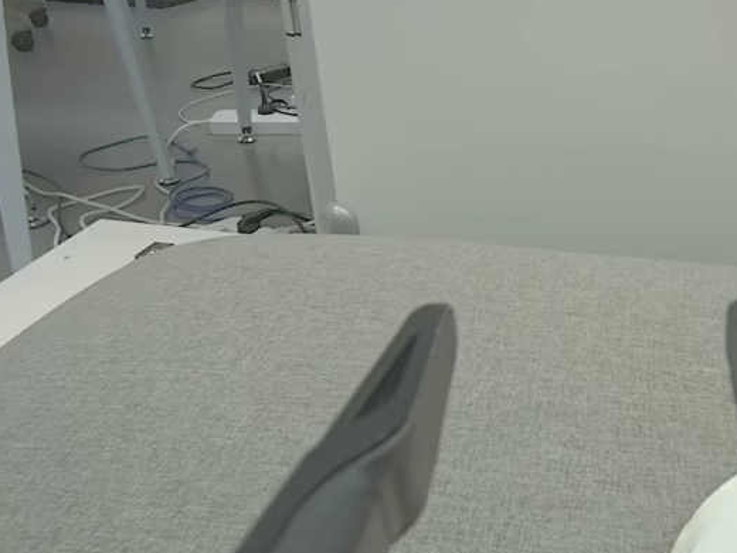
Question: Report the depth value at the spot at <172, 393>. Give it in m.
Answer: 0.358 meters

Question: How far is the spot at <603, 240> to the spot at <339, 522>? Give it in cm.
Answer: 65.5 centimeters

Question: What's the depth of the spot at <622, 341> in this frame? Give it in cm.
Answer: 33.4 centimeters

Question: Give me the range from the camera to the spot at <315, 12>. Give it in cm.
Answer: 68.9 centimeters

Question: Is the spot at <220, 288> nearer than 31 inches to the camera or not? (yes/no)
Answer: yes

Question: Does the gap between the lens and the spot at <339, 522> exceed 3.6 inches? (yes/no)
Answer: no

